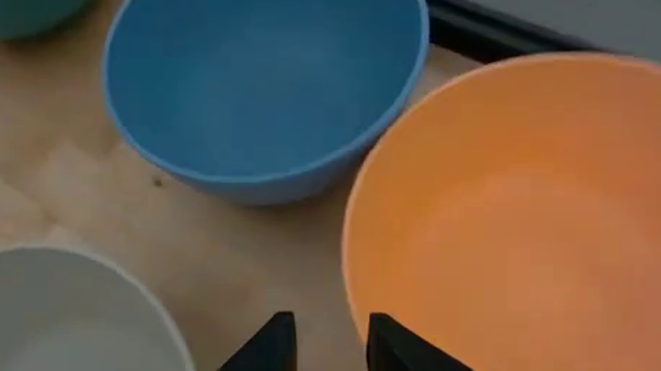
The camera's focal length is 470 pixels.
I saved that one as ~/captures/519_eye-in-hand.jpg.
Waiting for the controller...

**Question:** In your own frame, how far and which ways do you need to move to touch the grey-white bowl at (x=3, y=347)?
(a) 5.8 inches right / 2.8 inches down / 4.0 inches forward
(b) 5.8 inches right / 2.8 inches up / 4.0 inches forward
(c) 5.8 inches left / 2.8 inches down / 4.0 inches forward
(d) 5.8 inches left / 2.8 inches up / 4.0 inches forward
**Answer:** c

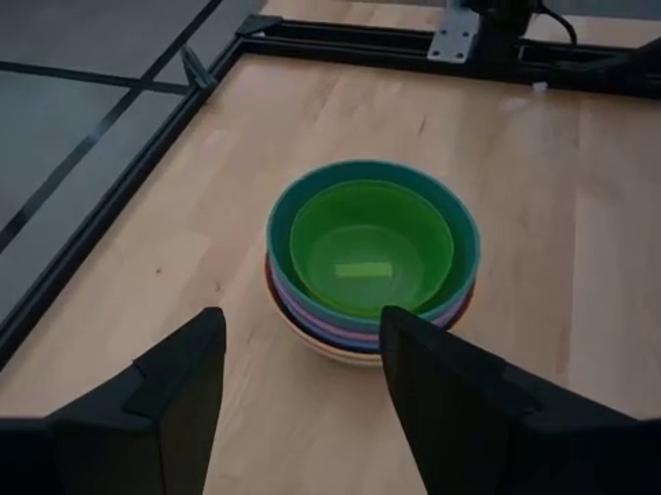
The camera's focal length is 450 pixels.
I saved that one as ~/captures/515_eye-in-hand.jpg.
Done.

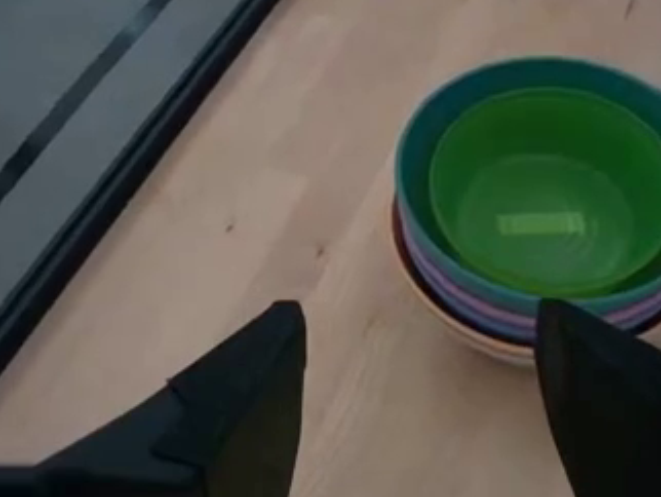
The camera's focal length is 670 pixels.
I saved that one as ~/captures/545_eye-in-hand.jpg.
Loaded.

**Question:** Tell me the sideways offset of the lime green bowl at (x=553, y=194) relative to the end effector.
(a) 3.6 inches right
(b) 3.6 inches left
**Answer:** a

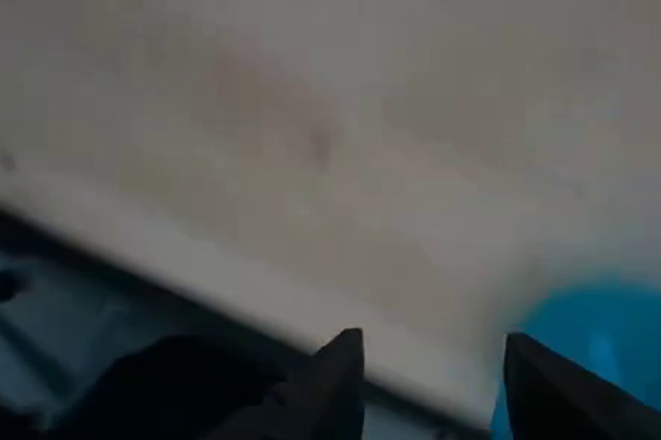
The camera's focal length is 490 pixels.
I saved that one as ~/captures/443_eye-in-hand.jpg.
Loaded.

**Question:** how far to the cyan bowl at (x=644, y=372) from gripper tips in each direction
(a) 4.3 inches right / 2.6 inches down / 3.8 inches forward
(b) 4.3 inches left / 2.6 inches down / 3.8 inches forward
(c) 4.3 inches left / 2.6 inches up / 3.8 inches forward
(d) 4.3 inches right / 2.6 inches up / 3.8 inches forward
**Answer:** a

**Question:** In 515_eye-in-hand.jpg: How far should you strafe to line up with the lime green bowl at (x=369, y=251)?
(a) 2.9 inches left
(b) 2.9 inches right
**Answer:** b

